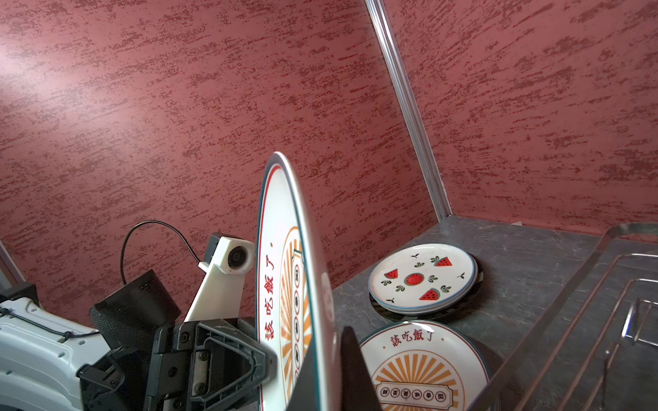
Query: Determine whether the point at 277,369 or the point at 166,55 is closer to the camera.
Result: the point at 277,369
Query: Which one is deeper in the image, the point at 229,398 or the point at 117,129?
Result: the point at 117,129
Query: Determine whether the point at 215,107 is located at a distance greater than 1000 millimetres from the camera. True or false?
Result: false
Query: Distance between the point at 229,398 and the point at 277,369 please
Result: 40 millimetres
